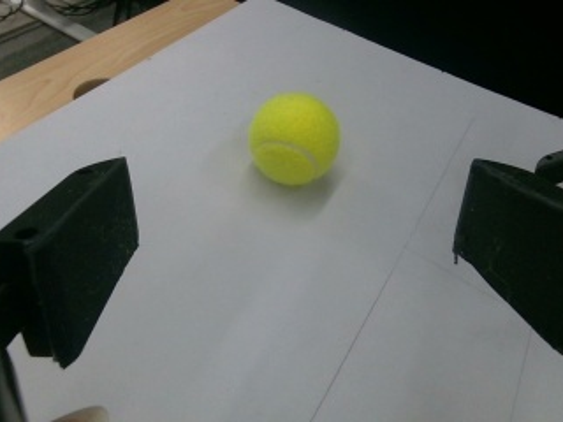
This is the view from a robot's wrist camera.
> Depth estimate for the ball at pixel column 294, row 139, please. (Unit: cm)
Approximately 25.3cm.
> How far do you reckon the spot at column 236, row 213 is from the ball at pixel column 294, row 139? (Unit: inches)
Just about 2.7in.
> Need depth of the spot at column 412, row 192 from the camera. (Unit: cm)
The spot at column 412, row 192 sits about 31.1cm away.
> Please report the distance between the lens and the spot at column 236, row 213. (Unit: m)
Estimated at 0.276m.
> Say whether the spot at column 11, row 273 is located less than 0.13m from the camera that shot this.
yes
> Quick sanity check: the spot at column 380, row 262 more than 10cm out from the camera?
yes
